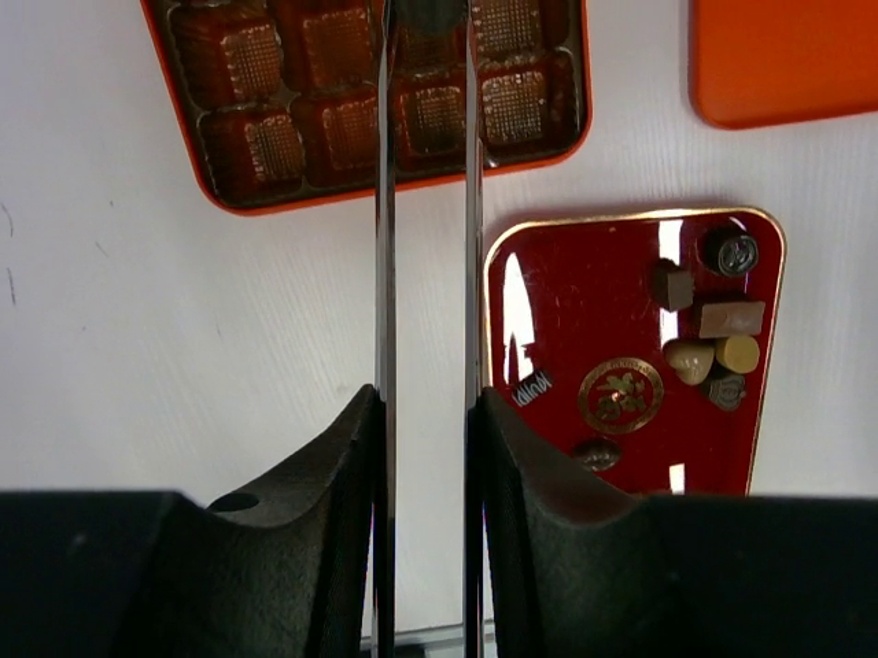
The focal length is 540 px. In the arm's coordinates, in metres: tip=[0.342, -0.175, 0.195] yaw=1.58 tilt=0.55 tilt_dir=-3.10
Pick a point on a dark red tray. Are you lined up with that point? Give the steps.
Dark red tray: at (563, 315)
Where the gripper would land: (435, 266)
Gap right in the picture: about 0.077 m
Gap up in the picture: about -0.030 m
Picture right, in the arm's axes = (cos(yaw), sin(yaw)) = (cos(1.58), sin(1.58)) = (-0.009, 1.000)
Picture up, in the arm's axes = (-sin(yaw), cos(yaw)) = (-1.000, -0.009)
Move = gap right * picture right + gap up * picture up = 0.077 * (-0.009, 1.000) + (-0.030) * (-1.000, -0.009) = (0.029, 0.077) m
Goal = tip + move = (0.342, -0.175) + (0.029, 0.077) = (0.371, -0.098) m
Length of the move = sqrt(0.029^2 + 0.077^2) = 0.082 m
Lined up (within 0.02 m)? 0.082 >= 0.02, so no
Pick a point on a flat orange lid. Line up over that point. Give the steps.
Flat orange lid: at (782, 55)
Where the gripper would land: (435, 266)
Gap right in the picture: about 0.178 m
Gap up in the picture: about 0.113 m
Picture right, in the arm's axes = (cos(yaw), sin(yaw)) = (cos(1.58), sin(1.58)) = (-0.009, 1.000)
Picture up, in the arm's axes = (-sin(yaw), cos(yaw)) = (-1.000, -0.009)
Move = gap right * picture right + gap up * picture up = 0.178 * (-0.009, 1.000) + 0.113 * (-1.000, -0.009) = (-0.115, 0.177) m
Goal = tip + move = (0.342, -0.175) + (-0.115, 0.177) = (0.227, 0.002) m
Length of the move = sqrt((-0.115)^2 + 0.177^2) = 0.211 m
Lined up before moving (within 0.02 m)? 0.211 >= 0.02, so no
